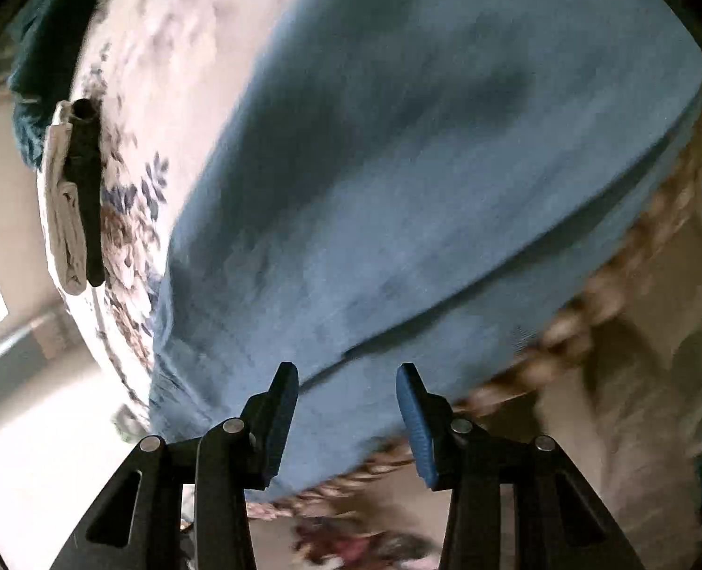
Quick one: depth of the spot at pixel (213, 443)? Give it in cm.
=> Roughly 6.5 cm
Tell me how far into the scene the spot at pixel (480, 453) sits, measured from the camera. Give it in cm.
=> Roughly 6.1 cm
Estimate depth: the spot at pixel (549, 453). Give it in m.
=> Roughly 0.058 m
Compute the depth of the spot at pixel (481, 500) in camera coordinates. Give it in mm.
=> Roughly 46 mm
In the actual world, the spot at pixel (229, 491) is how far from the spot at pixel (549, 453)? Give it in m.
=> Roughly 0.086 m
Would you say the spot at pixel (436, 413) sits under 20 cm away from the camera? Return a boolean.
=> True
